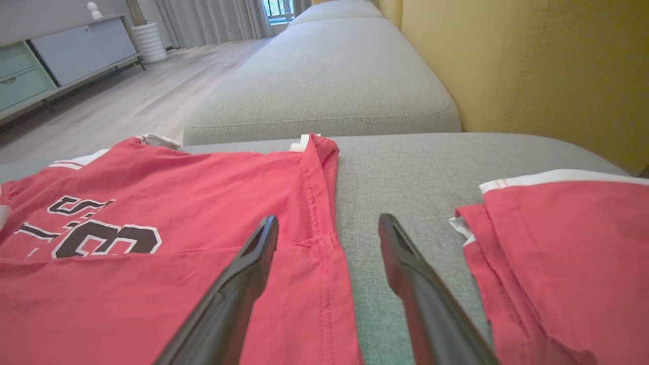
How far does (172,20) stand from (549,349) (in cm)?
423.2

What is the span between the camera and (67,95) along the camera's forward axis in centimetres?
203.2

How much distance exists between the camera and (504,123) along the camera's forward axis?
386 millimetres

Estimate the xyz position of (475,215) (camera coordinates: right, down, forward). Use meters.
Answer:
(0.098, 0.009, 0.161)

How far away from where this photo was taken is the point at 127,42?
2216 millimetres

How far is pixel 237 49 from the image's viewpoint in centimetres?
268.3

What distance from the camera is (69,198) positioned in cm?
22.6

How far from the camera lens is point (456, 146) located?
273 mm

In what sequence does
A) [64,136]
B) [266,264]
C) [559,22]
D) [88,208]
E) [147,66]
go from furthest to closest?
[147,66]
[64,136]
[559,22]
[88,208]
[266,264]

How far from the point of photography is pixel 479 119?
425 millimetres

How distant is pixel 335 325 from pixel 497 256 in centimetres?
10.2

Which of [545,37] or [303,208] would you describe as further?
[545,37]

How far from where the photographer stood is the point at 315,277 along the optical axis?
0.441ft

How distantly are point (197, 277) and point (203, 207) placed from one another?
70 mm

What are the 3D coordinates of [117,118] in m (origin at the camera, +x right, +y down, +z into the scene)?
(-1.288, -0.522, 1.508)

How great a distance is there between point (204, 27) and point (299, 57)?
3368 mm

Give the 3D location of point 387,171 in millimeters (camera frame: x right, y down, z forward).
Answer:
(59, -30, 238)

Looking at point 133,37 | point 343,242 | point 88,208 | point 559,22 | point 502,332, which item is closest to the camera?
point 502,332

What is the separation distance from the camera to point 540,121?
0.358 metres

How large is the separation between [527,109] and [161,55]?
3406 millimetres

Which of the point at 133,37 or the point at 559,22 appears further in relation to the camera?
the point at 133,37

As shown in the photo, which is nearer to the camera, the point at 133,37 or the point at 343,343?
the point at 343,343

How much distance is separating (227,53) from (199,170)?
114.53 inches
